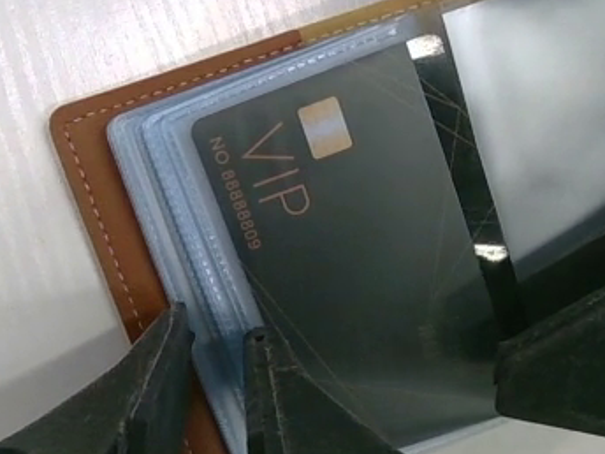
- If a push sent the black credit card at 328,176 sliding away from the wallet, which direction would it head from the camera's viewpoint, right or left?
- left
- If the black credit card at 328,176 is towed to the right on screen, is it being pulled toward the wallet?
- yes
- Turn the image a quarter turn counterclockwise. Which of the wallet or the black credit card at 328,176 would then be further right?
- the black credit card
